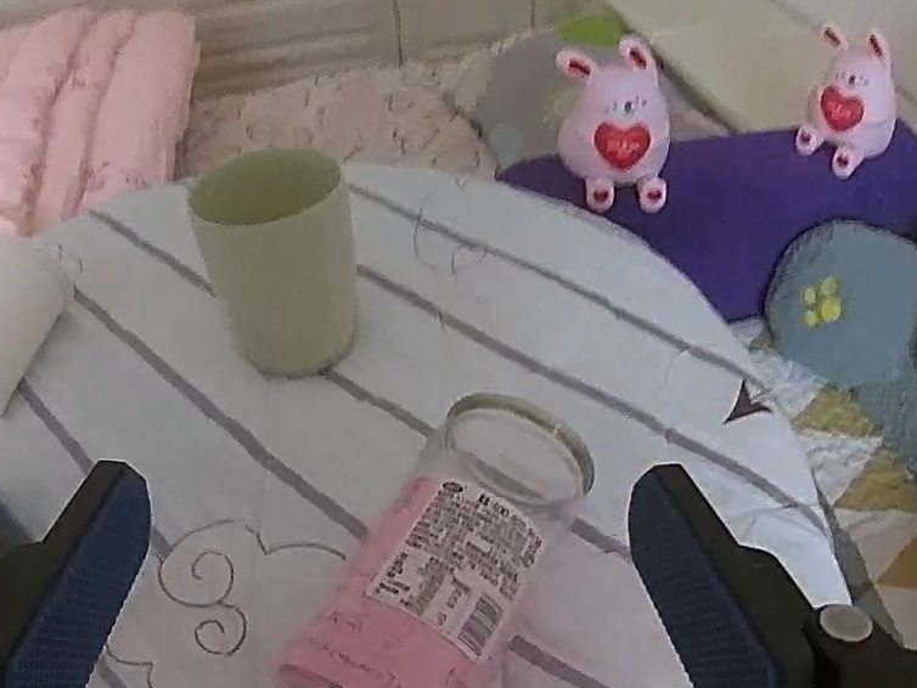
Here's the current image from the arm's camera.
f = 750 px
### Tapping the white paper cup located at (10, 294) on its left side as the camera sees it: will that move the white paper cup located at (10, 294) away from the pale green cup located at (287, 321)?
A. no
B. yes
A.

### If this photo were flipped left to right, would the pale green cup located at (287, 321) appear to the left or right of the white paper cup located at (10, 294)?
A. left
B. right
A.

